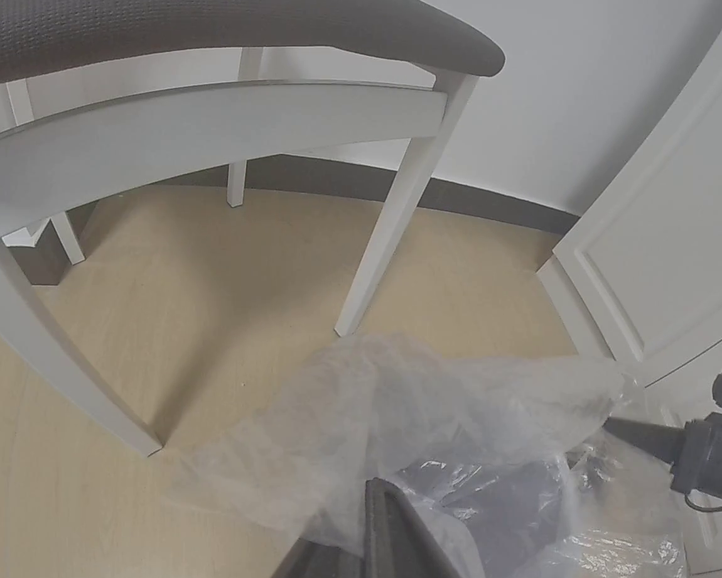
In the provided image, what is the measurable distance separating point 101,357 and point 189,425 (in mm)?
172

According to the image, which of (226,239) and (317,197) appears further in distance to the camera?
(317,197)

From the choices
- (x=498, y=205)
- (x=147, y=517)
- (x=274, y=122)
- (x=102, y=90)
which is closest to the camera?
(x=274, y=122)

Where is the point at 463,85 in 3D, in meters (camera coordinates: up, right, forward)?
(0.169, 0.083, 0.238)

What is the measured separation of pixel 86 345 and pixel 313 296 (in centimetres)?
37.5

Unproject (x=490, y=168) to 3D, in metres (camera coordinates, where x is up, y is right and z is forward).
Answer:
(0.316, 0.333, 0.788)

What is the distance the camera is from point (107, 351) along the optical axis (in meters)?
0.392

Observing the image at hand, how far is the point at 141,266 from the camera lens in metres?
0.499

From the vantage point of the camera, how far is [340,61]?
534 millimetres

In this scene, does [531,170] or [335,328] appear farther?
[531,170]

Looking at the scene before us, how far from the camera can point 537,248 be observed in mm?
922

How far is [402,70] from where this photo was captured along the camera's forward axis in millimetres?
565

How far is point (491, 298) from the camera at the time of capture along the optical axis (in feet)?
2.317

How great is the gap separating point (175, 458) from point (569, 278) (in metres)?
0.872

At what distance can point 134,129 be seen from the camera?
109mm

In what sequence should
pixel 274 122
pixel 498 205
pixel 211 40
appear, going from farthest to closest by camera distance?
pixel 498 205 > pixel 274 122 > pixel 211 40

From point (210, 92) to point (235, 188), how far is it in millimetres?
550

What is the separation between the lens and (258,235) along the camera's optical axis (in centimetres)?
61.9

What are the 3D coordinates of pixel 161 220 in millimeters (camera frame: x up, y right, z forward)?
(141, -391, 574)

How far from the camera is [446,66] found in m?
0.182

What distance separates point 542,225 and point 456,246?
0.429m

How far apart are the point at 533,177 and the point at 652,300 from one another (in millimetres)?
471

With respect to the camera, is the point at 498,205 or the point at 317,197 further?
the point at 498,205
